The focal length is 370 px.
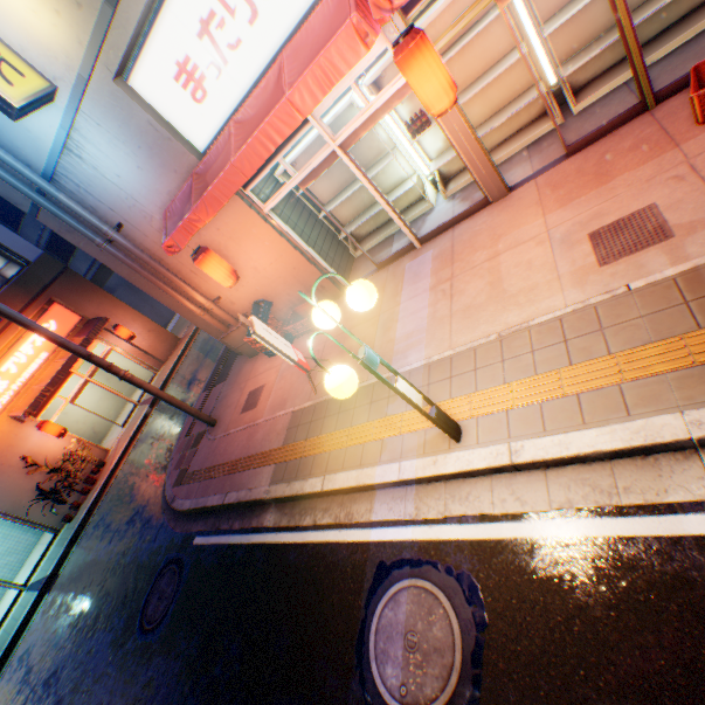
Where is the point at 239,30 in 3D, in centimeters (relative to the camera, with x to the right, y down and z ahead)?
(-161, -456, 529)

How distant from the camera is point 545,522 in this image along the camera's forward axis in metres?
3.35

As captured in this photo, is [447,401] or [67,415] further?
[67,415]

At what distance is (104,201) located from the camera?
7.74 m

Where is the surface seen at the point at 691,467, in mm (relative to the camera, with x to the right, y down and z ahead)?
(2587, 874, 2861)

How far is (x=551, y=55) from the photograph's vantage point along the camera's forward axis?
243 inches

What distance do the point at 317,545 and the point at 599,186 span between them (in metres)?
6.10

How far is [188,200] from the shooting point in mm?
6892

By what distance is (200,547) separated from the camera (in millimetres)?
7103

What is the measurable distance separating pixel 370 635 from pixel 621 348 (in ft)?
12.4

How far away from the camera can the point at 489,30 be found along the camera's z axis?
6.06 m

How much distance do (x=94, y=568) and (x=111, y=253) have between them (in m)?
8.56

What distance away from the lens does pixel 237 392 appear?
9754 millimetres

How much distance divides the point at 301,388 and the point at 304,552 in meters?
3.10

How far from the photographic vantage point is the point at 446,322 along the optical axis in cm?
554

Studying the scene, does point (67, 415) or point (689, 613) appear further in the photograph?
point (67, 415)

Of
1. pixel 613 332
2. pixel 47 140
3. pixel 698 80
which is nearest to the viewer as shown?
pixel 613 332

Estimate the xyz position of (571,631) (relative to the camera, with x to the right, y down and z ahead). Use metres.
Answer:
(1.64, 2.10, 2.82)

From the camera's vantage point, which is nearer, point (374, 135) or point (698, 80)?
point (698, 80)

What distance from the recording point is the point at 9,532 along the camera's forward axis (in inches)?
603

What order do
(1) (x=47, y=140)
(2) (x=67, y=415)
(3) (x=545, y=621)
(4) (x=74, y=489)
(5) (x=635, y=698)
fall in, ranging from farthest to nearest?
1. (2) (x=67, y=415)
2. (4) (x=74, y=489)
3. (1) (x=47, y=140)
4. (3) (x=545, y=621)
5. (5) (x=635, y=698)

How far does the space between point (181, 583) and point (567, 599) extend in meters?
6.61

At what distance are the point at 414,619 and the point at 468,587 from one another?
65 centimetres
